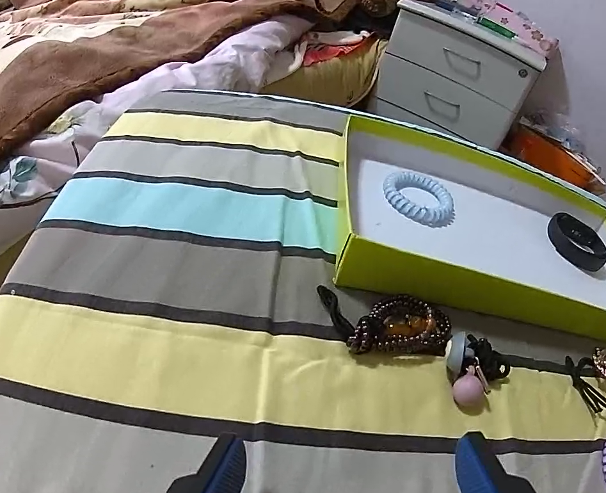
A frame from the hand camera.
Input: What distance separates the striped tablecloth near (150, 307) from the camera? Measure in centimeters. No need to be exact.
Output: Around 18 cm.
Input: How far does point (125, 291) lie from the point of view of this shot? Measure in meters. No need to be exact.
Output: That's 0.18 m.
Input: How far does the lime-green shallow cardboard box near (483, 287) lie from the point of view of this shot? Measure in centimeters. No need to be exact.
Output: Estimated at 19 cm.
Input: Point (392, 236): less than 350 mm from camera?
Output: Yes.
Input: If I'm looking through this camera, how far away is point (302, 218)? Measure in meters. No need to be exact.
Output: About 0.24 m.
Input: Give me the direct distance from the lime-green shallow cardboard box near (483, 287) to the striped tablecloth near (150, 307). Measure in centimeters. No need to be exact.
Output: They're about 17 cm apart.
